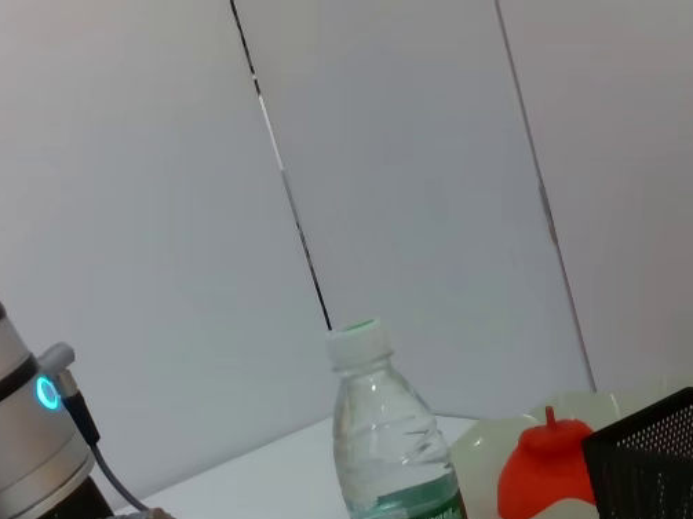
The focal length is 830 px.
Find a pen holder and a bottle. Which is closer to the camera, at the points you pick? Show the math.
Pen holder: pixel (678, 468), depth ≈ 32.0 cm
Bottle: pixel (397, 478), depth ≈ 41.1 cm
Compare the depths: 32.0 < 41.1
Closer: pen holder
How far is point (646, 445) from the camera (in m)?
0.38
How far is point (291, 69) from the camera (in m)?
0.91
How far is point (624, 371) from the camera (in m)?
0.65
